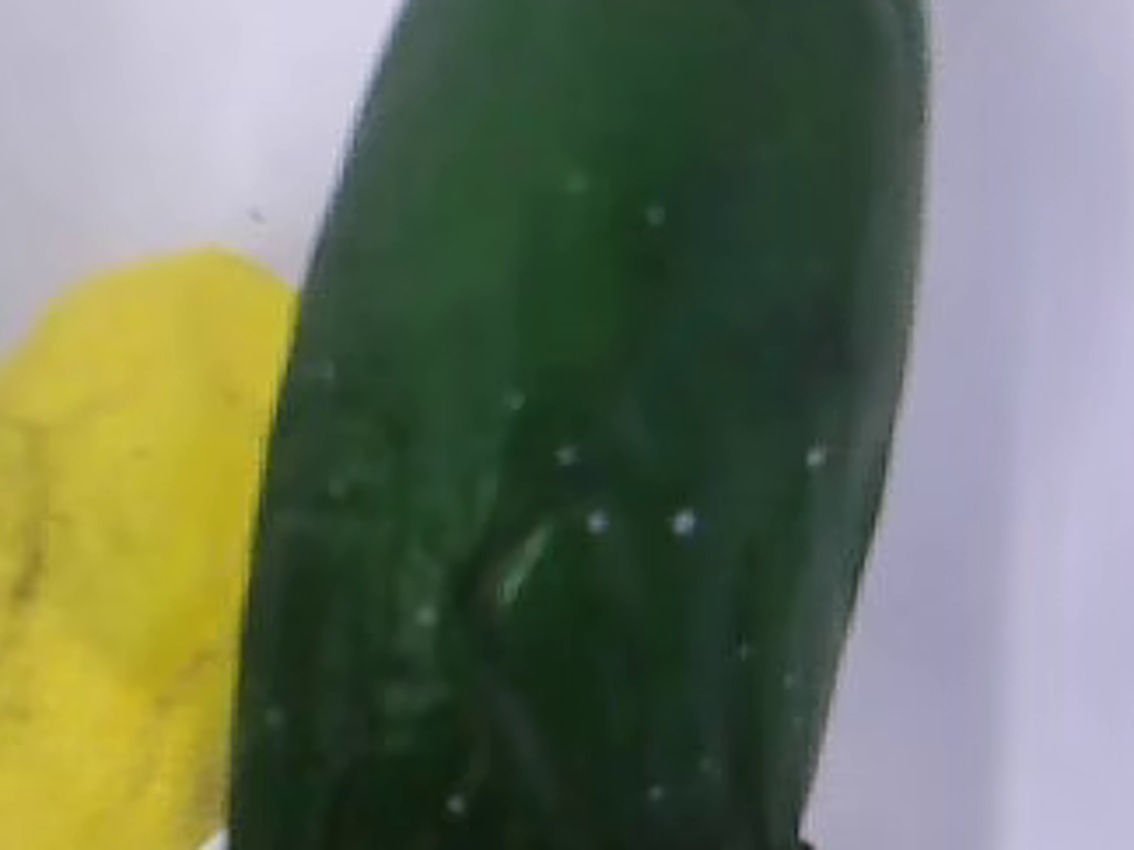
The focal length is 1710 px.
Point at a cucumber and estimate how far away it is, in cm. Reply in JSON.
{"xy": [568, 694], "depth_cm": 10.0}
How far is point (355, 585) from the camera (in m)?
0.101
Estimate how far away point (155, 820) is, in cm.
15.5
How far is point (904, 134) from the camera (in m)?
0.107
